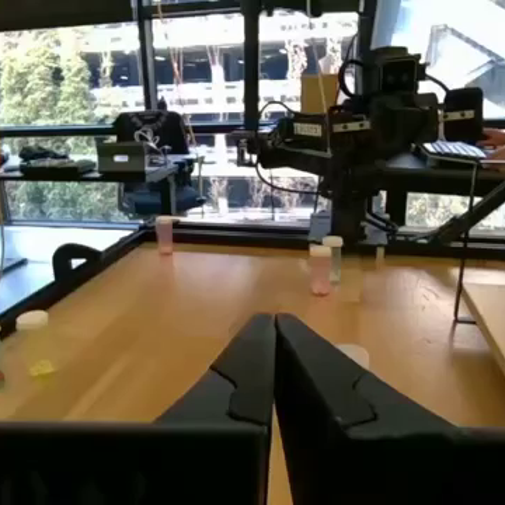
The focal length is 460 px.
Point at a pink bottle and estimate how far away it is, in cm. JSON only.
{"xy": [320, 253], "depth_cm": 58.3}
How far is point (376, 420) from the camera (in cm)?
5.9
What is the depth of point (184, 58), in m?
3.045
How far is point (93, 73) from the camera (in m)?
3.135
